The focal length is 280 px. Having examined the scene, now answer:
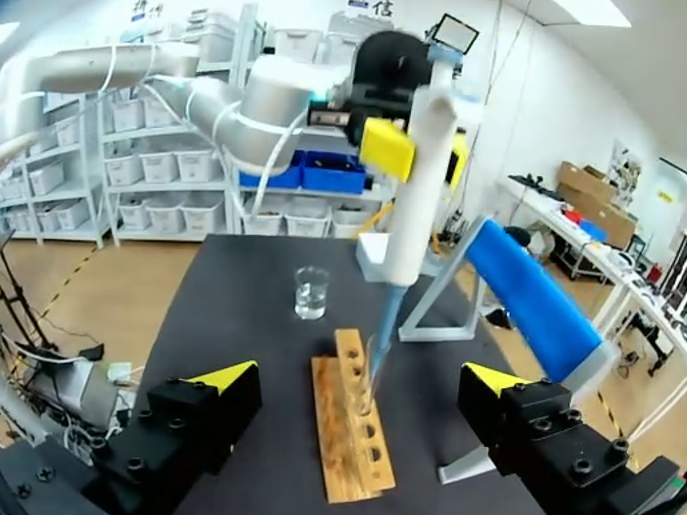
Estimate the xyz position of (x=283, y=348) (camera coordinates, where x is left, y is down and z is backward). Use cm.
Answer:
(10.7, 15.9, -47.0)

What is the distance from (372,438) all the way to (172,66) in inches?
29.82

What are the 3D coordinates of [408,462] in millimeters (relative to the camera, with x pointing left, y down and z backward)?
(-87, 287, -310)

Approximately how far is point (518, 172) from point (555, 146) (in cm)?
64.9

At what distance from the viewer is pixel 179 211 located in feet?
6.068

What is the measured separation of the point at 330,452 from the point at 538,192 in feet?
7.714

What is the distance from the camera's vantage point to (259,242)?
30.19 inches

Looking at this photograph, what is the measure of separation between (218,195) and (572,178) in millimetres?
3515

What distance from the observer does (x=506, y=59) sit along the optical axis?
5.917ft

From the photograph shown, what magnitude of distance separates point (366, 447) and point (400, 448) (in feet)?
0.367

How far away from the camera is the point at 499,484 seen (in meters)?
0.262

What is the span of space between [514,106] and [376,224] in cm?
186.7

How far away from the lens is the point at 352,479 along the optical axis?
275 mm

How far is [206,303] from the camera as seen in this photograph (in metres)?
0.535

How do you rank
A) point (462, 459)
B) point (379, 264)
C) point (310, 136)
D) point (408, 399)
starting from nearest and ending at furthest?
point (462, 459) < point (408, 399) < point (379, 264) < point (310, 136)

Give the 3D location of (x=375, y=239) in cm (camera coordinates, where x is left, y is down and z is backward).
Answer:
(-8.2, -4.6, -71.7)

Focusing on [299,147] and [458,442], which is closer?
[458,442]

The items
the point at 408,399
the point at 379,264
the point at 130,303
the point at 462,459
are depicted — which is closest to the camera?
the point at 462,459

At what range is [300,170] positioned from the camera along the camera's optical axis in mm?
1760

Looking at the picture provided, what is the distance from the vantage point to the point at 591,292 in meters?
2.238

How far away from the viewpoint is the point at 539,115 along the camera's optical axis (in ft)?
7.011

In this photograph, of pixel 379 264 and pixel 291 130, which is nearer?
pixel 291 130

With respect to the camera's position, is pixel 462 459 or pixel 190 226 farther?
pixel 190 226
